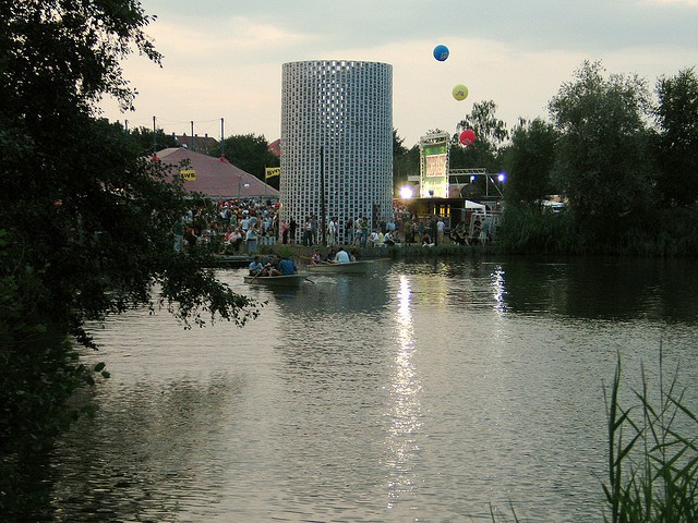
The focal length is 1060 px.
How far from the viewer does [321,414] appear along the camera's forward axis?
12.6 m

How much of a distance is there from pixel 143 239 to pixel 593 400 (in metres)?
6.55

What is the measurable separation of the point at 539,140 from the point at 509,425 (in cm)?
5896

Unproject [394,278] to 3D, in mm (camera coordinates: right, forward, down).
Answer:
(1540, 36156, 575)

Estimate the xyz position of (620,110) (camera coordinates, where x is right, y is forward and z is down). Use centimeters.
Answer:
(1383, 5422, -771)

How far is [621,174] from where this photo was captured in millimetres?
54469

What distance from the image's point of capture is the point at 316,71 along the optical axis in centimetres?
5150

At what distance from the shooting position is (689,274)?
3900cm

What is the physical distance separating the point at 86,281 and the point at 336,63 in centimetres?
3887

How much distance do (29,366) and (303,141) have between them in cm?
4501

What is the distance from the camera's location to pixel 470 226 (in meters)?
56.4

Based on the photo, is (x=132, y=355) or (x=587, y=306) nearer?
(x=132, y=355)

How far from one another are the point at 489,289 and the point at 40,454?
22.4 metres

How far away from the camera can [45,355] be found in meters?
7.49

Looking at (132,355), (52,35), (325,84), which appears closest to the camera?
(52,35)

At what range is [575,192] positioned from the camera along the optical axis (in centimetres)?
5462

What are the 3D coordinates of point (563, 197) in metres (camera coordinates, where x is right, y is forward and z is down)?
(11.64, 57.72, -3.47)

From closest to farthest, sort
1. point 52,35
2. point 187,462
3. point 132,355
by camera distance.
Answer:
point 187,462 → point 52,35 → point 132,355

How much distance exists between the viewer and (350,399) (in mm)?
13562

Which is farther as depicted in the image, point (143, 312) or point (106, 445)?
point (143, 312)

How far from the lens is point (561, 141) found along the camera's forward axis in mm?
55812

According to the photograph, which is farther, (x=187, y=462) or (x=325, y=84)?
(x=325, y=84)

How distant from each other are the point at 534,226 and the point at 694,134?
1131cm
